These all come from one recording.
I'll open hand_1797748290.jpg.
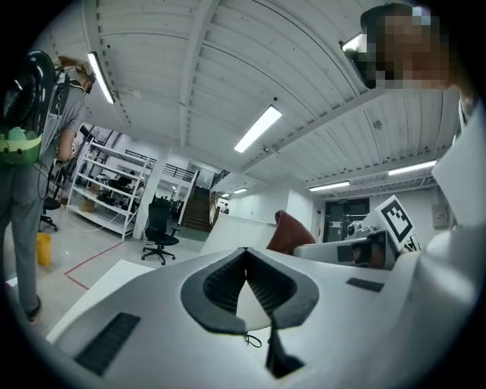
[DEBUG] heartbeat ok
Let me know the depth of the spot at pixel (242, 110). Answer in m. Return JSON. {"value_m": 1.72}
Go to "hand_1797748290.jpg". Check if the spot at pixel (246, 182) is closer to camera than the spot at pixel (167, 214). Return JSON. {"value": false}
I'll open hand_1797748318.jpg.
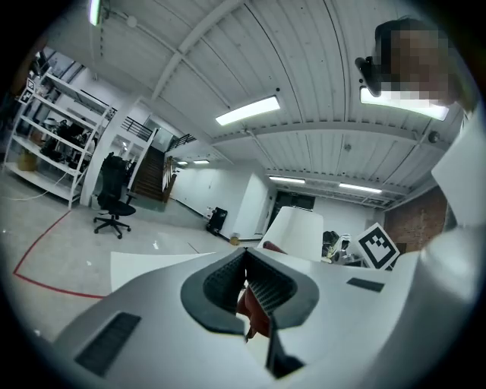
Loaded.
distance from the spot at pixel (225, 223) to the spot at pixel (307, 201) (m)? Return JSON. {"value_m": 3.35}
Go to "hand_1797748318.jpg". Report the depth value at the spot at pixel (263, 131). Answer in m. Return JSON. {"value_m": 2.23}
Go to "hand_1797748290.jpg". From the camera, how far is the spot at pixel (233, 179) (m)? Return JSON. {"value_m": 4.76}
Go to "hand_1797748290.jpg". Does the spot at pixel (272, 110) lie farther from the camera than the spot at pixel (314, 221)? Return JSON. {"value": false}
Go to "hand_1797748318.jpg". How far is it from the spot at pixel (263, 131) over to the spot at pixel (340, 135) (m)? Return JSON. {"value_m": 1.53}
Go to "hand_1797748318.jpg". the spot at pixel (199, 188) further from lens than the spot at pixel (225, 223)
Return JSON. {"value": true}
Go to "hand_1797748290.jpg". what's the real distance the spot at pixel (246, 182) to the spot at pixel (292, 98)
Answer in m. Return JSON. {"value_m": 3.73}
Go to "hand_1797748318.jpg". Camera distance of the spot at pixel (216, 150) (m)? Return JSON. {"value_m": 3.52}
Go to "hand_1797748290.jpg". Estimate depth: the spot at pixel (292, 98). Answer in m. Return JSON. {"value_m": 1.33}
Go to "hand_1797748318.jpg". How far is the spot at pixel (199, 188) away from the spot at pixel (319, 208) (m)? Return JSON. {"value_m": 5.02}
